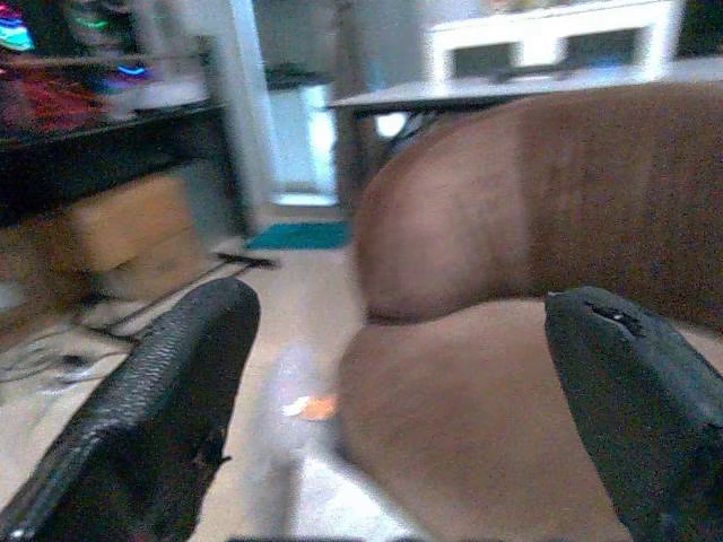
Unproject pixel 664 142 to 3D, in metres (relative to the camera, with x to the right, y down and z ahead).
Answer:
(0.456, -0.195, 0.700)

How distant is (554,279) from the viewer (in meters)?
0.804

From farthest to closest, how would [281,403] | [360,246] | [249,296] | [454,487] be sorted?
[360,246] > [281,403] > [454,487] > [249,296]

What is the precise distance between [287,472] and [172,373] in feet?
1.866

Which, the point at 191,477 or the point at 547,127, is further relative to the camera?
the point at 547,127

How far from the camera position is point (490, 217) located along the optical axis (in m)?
0.797

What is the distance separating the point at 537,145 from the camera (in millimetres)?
792

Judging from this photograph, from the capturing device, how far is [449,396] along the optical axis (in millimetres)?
580

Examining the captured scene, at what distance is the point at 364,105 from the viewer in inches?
40.87

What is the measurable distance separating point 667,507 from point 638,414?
0.012 metres

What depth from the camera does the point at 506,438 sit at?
0.513 m

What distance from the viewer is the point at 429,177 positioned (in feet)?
2.552

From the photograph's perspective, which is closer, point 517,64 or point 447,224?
point 447,224

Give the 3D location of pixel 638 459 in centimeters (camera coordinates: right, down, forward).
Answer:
(4.1, 2.8, 6.9)

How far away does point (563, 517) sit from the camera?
43.4 cm

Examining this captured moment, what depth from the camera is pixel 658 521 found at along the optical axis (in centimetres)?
6.7

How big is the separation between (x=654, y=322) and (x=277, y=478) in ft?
1.967

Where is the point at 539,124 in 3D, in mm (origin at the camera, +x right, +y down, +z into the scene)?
(303, -254, 801)

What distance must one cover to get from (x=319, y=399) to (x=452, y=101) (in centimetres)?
66.6

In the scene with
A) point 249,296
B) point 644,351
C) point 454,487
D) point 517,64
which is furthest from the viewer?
point 517,64

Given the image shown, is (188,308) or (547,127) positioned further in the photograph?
(547,127)

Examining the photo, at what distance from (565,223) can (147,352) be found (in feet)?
2.624

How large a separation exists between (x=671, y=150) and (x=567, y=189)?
0.499 feet
